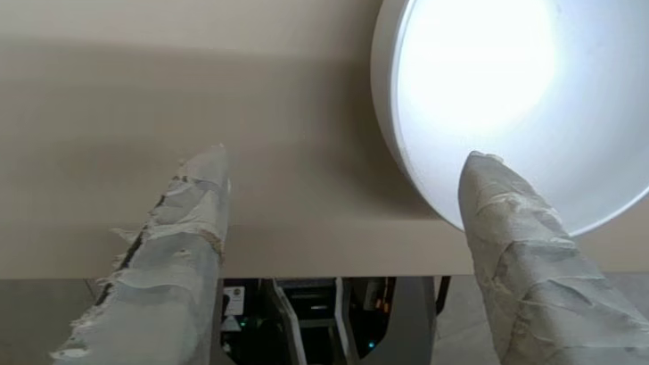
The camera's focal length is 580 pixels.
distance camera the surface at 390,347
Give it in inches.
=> 43.6 in.
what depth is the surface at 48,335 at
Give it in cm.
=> 120.5 cm from the camera.
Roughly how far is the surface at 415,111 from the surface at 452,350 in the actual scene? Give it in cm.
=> 137.4 cm or so.
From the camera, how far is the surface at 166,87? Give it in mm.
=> Depth: 206 mm.
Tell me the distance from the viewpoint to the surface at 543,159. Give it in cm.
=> Looks like 21.8 cm.
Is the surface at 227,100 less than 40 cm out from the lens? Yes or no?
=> Yes.
